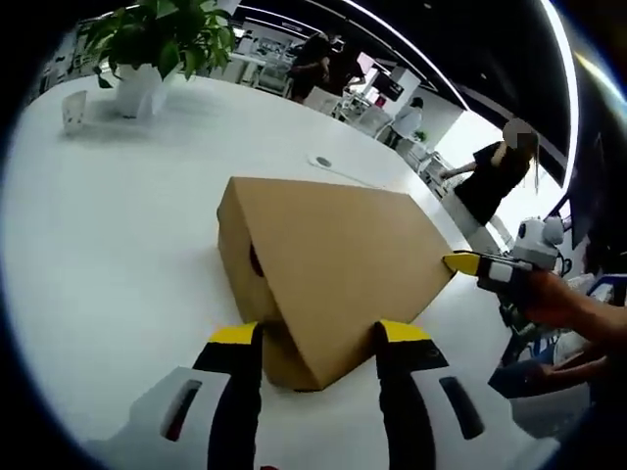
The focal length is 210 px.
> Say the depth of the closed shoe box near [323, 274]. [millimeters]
around 128 mm
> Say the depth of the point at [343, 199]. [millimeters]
around 190 mm
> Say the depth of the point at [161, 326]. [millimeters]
around 124 mm
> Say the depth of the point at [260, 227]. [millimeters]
around 130 mm
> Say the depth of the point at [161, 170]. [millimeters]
around 225 mm
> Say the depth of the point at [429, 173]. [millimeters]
around 4066 mm
